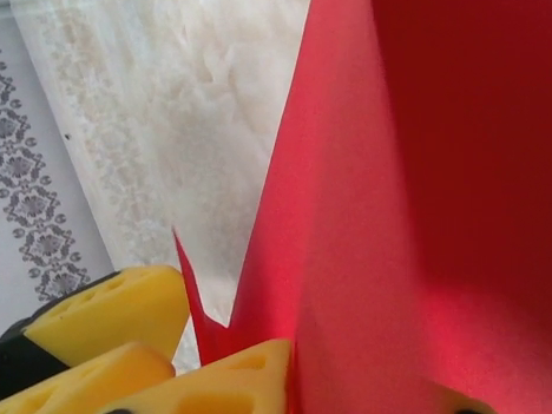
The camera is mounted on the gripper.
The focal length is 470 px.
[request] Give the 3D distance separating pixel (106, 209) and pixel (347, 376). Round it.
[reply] Roughly 48 cm
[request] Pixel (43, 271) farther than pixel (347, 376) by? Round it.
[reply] Roughly 58 cm
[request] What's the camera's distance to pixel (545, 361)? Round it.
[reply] Roughly 8 cm
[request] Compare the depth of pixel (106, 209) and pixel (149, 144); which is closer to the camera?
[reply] Pixel (149, 144)
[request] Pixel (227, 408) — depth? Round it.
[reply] Roughly 7 cm
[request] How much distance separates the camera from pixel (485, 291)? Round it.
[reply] Roughly 9 cm
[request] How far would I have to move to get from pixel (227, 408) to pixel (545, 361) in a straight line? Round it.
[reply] Roughly 6 cm
